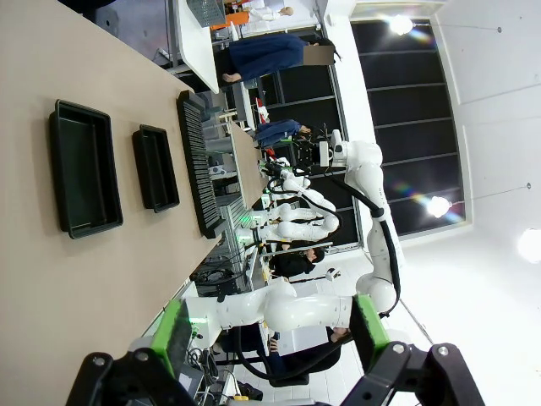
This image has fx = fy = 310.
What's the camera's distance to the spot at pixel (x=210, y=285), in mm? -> Maybe 2200 millimeters.
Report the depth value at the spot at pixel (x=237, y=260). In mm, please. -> About 2045 millimeters from the camera.
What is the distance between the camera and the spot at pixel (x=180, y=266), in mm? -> Estimated at 739 millimeters.
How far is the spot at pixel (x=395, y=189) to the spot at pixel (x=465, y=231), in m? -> Estimated: 1.747 meters.
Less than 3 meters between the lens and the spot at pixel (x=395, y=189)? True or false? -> false
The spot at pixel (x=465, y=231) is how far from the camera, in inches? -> Maybe 207.5 inches.
